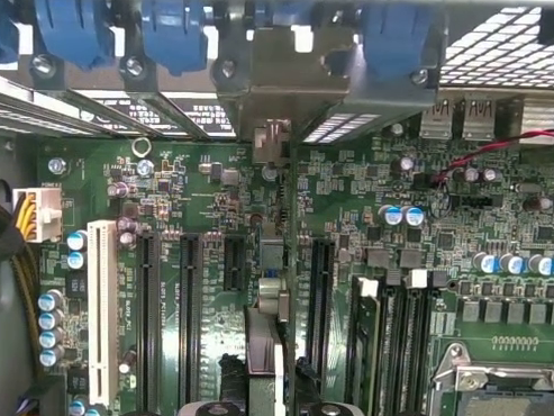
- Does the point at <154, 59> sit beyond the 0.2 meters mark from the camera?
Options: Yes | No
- No
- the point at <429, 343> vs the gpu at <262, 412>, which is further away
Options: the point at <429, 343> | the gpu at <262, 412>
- the point at <429, 343>
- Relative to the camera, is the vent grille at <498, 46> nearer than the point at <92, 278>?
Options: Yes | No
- Yes
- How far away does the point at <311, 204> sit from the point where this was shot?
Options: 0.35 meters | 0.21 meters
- 0.21 meters
